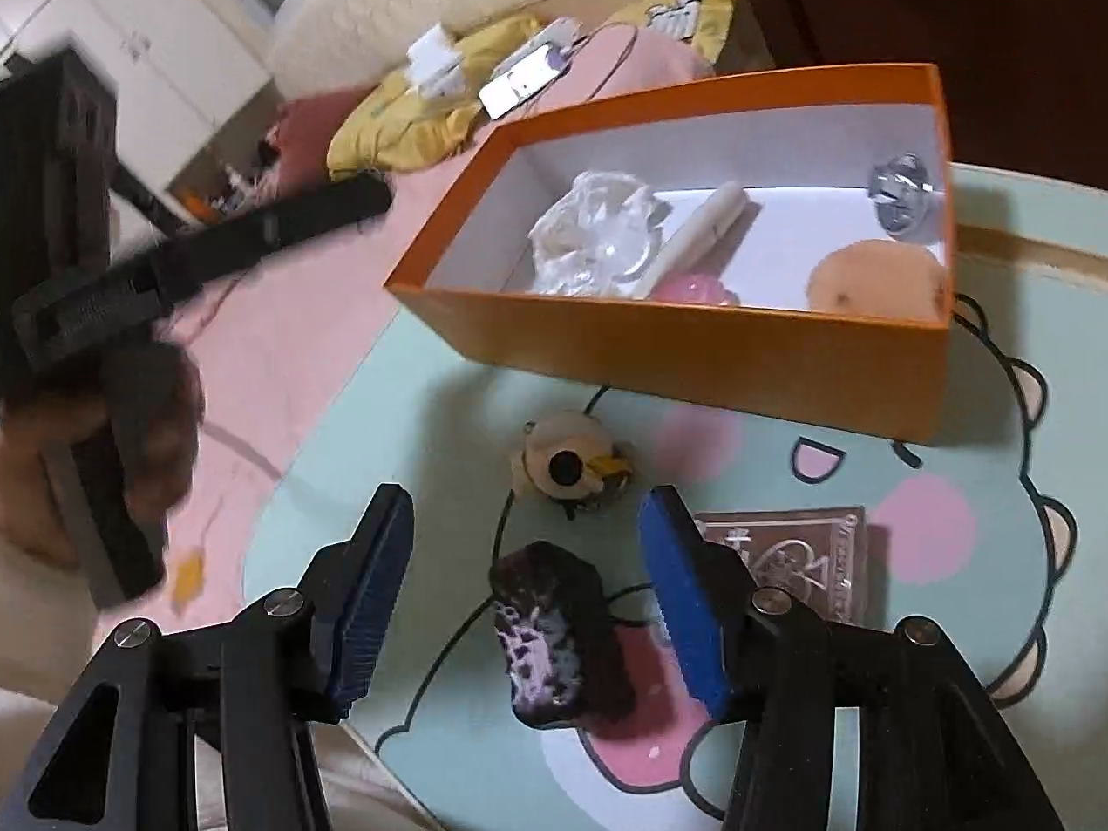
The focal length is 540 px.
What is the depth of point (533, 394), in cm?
25.9
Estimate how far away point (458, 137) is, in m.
0.829
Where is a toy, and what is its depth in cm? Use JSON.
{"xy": [570, 460], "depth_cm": 18.7}
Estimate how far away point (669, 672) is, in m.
0.147
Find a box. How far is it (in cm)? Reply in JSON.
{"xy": [803, 138], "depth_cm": 19.0}
